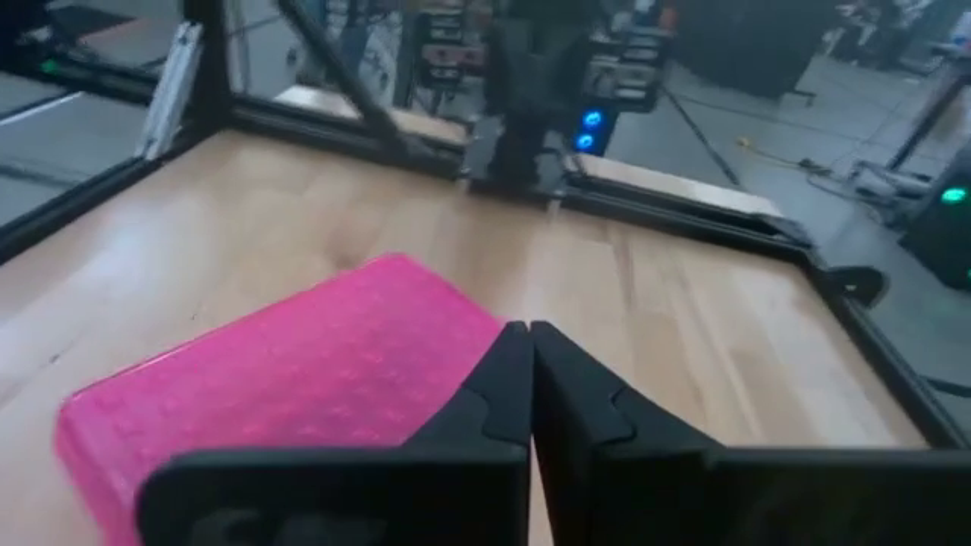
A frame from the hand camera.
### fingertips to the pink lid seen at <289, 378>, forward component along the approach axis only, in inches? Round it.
around 4 inches

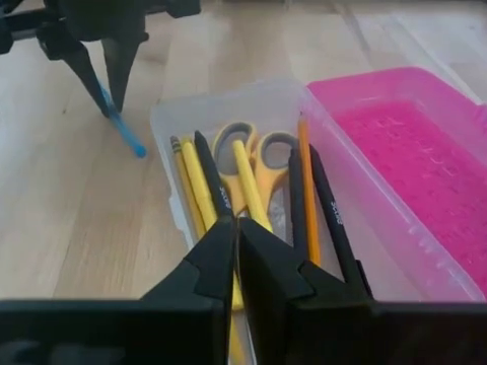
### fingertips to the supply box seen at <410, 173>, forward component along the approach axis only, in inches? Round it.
around 6 inches

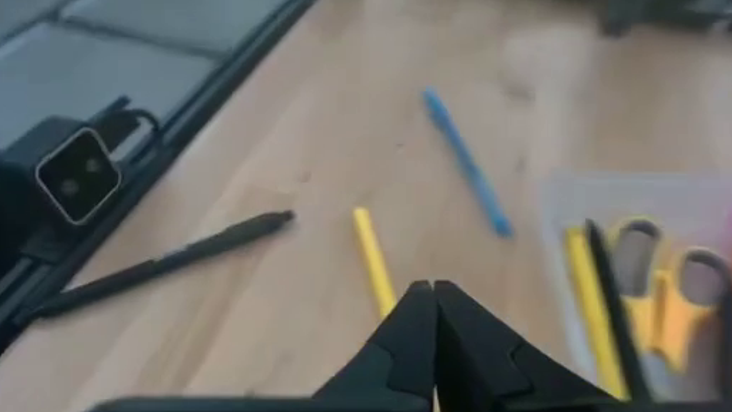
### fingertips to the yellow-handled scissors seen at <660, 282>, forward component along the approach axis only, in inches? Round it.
around 5 inches

